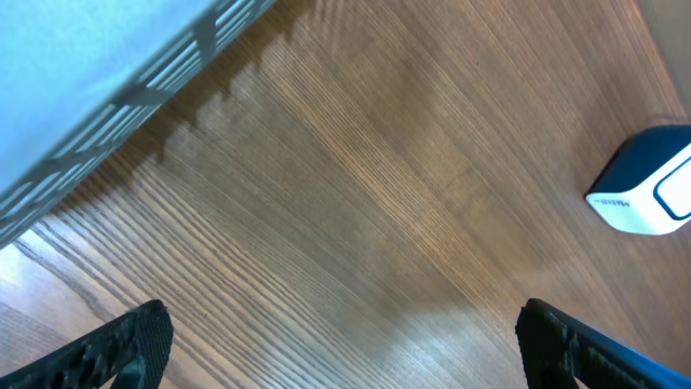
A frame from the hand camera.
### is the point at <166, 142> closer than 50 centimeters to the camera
yes

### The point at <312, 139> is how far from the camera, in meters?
Estimated at 0.323 meters.

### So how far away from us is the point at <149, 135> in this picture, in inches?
11.2 inches, roughly.

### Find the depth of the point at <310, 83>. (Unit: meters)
Maybe 0.315 meters.

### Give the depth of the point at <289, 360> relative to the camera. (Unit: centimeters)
The point at <289, 360> sits about 35.2 centimeters away.

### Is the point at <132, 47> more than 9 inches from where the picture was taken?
no

